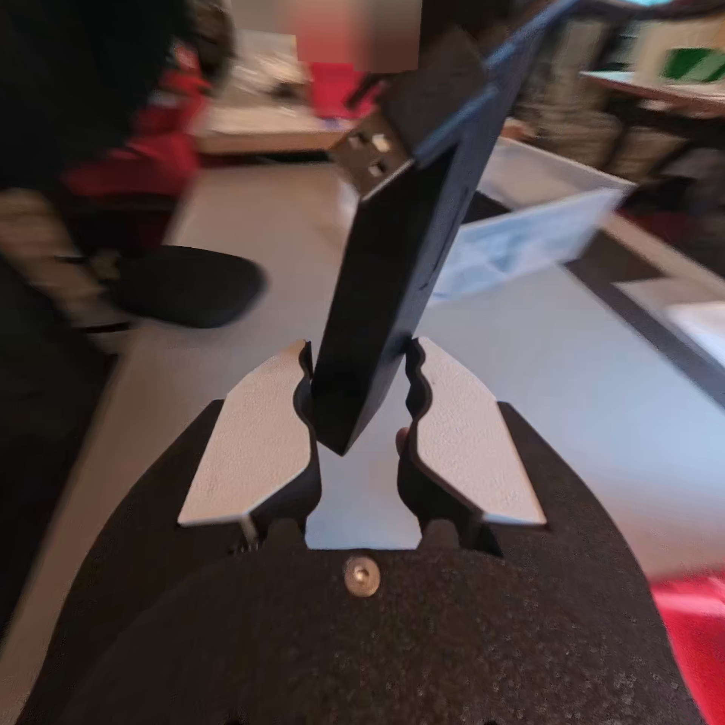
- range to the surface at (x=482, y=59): 0.06 m
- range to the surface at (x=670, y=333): 0.35 m
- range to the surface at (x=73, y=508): 0.22 m
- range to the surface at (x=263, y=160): 0.70 m
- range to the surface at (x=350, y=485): 0.23 m
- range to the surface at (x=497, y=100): 0.07 m
